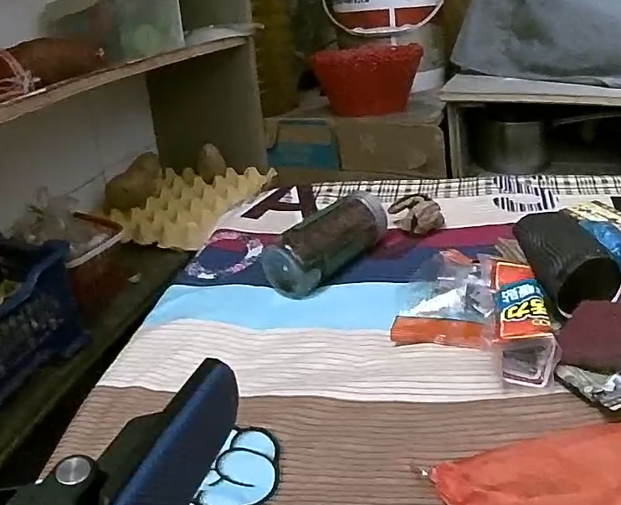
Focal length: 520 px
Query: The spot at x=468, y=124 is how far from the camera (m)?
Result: The distance from the camera to the spot at x=468, y=124 is 1.04 m.
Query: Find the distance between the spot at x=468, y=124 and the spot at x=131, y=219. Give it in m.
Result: The spot at x=131, y=219 lies at a distance from the spot at x=468, y=124 of about 0.70 m.
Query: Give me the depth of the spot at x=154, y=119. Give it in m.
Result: The spot at x=154, y=119 lies at roughly 1.05 m from the camera.
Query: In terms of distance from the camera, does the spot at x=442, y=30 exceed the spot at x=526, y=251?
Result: yes
